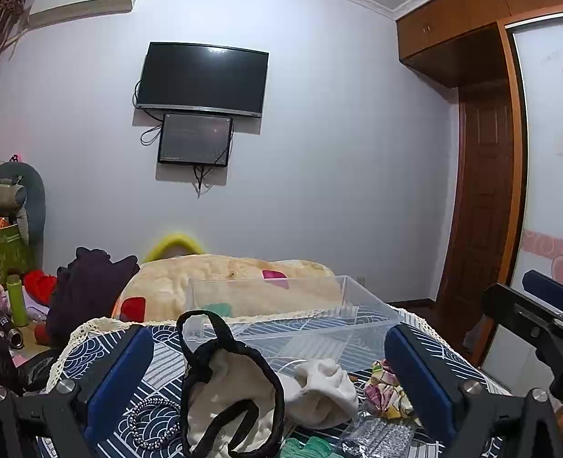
What depth does the camera see the surface at (289, 183) at?
A) 7.9 feet B) 11.3 feet C) 3.9 feet D) 5.6 feet
D) 5.6 feet
The surface at (383, 259) is further than the surface at (300, 383) by how much?
A) 8.4 feet B) 4.2 feet C) 5.9 feet
C) 5.9 feet
Where along the depth axis is the surface at (394, 449), counting from the camera?
A) 0.5 feet B) 1.1 feet
A) 0.5 feet
Is the surface at (132, 343) nearer to the camera than the surface at (136, 237), or the other way round?
A) the surface at (132, 343) B) the surface at (136, 237)
A) the surface at (132, 343)
Q: distance between the surface at (394, 449) and the surface at (300, 383)?
A) 0.4 feet B) 0.6 feet C) 0.2 feet D) 0.1 feet
A) 0.4 feet
Can you tell how far the surface at (135, 188) is from the camera?
A) 4.7 feet B) 6.8 feet
A) 4.7 feet
